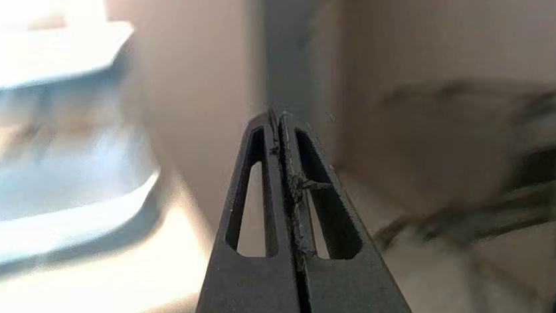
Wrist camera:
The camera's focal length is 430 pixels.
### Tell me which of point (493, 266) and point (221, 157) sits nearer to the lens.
point (221, 157)

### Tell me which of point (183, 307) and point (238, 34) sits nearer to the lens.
point (183, 307)

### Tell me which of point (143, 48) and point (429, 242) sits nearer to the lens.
point (143, 48)

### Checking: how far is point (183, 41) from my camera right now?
105.7 cm

